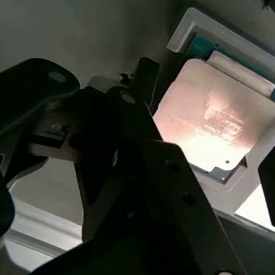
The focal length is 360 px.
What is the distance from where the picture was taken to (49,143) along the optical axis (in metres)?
0.105

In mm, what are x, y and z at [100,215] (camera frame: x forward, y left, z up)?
(102, 10, -22)

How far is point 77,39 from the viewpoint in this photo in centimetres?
15.1

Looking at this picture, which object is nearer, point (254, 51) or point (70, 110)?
point (70, 110)

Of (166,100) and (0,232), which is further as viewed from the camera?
(166,100)

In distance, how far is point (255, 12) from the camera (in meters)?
0.132

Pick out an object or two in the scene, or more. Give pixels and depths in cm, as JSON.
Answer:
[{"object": "cpu", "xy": [210, 115], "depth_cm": 14.2}]

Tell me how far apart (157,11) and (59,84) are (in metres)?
0.056

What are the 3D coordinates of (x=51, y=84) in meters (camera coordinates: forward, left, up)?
(0.104, 0.023, 0.015)

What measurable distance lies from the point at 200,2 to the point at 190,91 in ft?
0.111

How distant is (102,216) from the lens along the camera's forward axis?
101 mm

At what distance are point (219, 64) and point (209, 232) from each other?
7.8 cm

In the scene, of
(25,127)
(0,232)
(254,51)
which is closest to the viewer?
(0,232)

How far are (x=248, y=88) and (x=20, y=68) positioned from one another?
0.080 meters

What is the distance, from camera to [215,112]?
0.141m

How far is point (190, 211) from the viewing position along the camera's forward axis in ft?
0.247

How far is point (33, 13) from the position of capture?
0.148 m

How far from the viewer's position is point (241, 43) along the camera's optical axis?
129 millimetres
